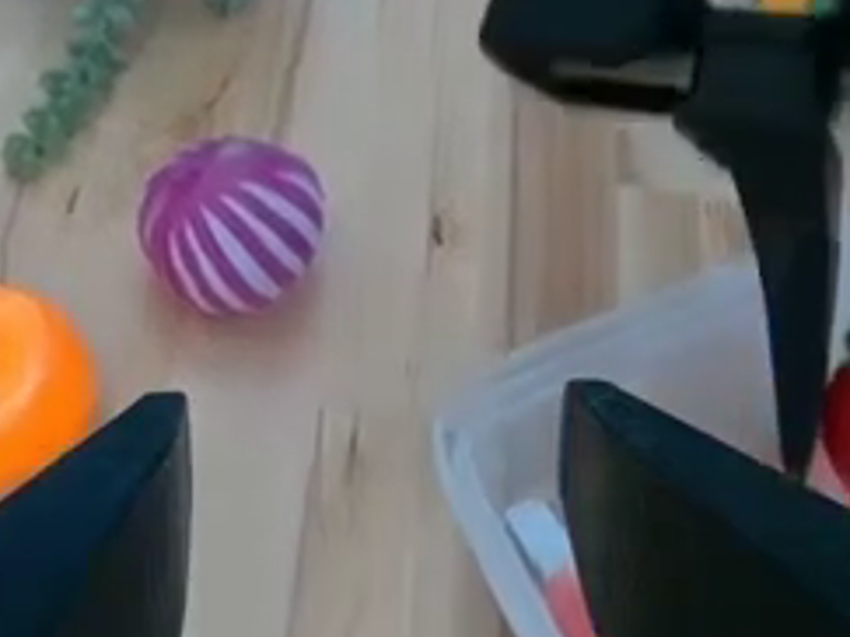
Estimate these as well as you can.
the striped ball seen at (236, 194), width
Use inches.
2.0
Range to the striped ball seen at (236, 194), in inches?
12.4
